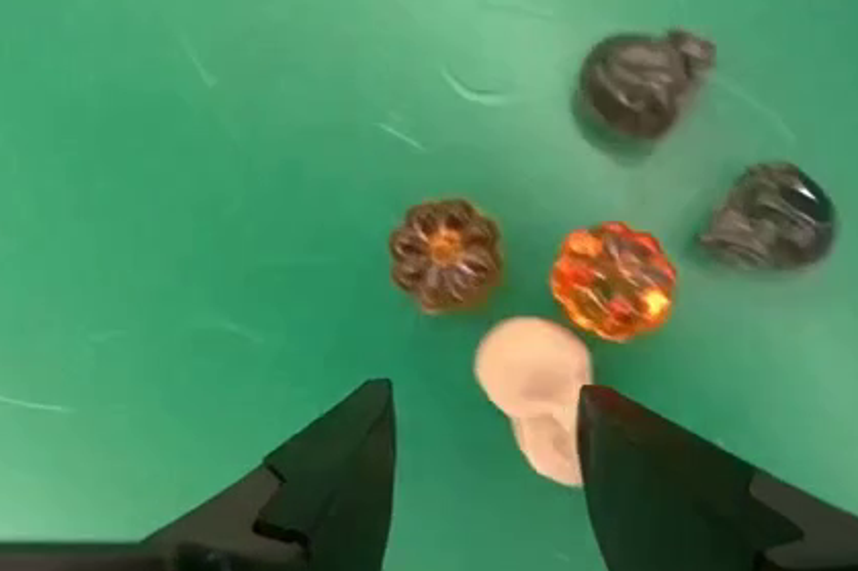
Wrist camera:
Q1. Could you estimate how far the brown pumpkin at (447, 252) is from the camera?
A1. About 4.6 inches.

Q2. The brown pumpkin at (447, 252): how wide?
A2. About 0.8 inches.

Q3. Do you know how wide the bright orange pumpkin at (615, 279) is?
A3. About 0.8 inches.

Q4. How far off is the cream skull from whoever took this picture?
A4. About 4.6 inches.

